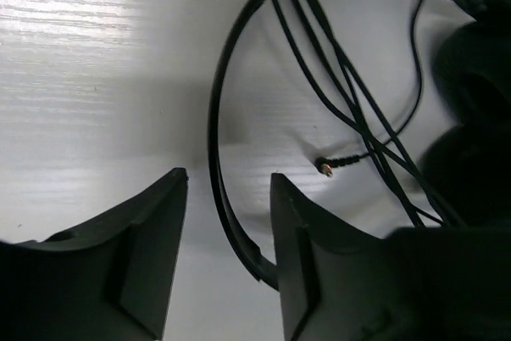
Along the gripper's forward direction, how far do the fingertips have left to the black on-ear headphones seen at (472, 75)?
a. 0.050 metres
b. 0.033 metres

b. 0.033 metres

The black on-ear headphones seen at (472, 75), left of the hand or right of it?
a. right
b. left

a. right

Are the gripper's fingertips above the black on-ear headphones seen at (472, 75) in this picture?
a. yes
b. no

b. no

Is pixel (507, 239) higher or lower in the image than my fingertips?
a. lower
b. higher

a. lower

